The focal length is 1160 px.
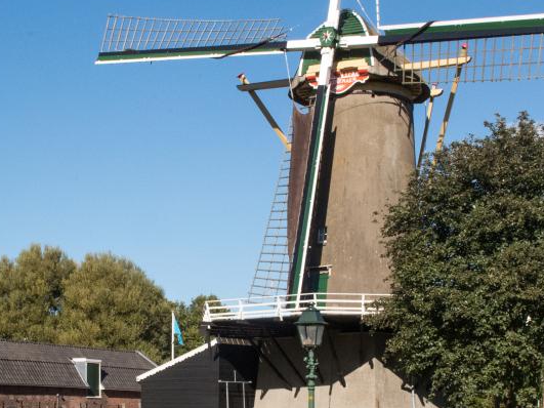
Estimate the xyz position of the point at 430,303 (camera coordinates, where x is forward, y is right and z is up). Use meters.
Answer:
(27.48, 3.69, -2.34)

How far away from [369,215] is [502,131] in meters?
5.57

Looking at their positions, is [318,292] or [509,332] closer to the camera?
[509,332]

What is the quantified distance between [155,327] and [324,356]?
39796 mm

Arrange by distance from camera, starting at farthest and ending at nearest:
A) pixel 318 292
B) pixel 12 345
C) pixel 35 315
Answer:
pixel 35 315 > pixel 12 345 > pixel 318 292

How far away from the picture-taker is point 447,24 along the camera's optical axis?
34.8 meters

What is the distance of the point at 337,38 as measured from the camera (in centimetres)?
3422

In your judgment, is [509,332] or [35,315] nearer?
[509,332]

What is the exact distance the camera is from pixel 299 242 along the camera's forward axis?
3249 centimetres

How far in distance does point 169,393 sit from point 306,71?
13624 millimetres

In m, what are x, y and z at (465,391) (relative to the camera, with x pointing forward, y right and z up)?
(27.45, 4.50, -4.37)

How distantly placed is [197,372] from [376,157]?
11874 millimetres

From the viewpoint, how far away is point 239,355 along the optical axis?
3550 centimetres

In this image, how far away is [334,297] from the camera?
107ft

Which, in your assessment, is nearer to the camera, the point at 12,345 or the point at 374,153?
the point at 374,153

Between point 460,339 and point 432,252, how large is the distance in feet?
7.35

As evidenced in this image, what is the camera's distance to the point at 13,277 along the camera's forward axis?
72.0 m

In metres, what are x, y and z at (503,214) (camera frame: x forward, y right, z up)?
(27.73, 5.40, -0.26)

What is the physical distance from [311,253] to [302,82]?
5.13m

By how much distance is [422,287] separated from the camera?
2810 centimetres

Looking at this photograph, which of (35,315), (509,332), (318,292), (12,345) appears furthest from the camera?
(35,315)

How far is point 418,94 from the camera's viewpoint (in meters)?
34.9

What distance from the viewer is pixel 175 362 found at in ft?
136
